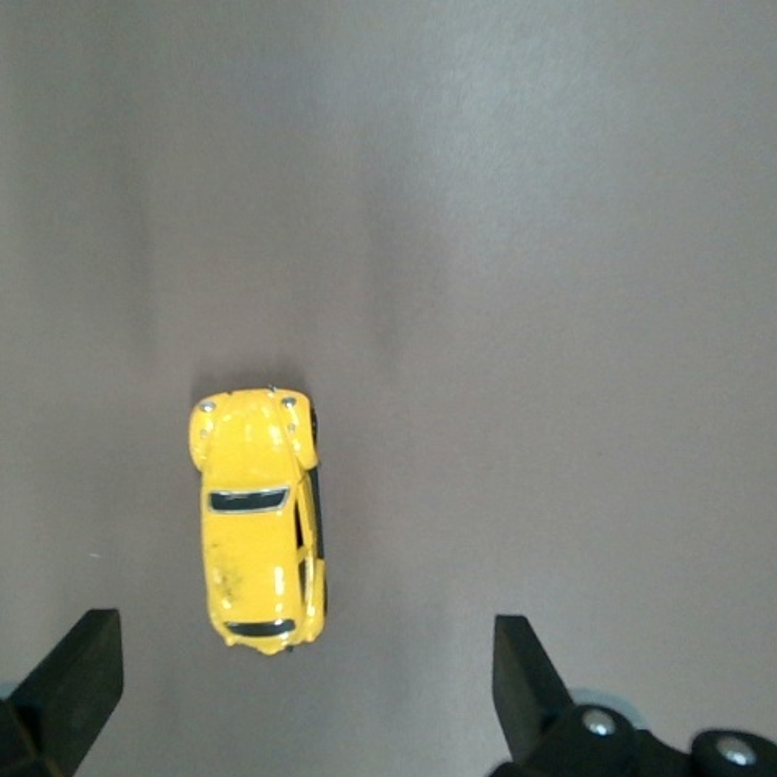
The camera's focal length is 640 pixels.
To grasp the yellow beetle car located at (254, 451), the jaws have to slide left.
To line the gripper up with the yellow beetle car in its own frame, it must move 3.1cm up.
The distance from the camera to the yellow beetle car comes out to 23.2cm.
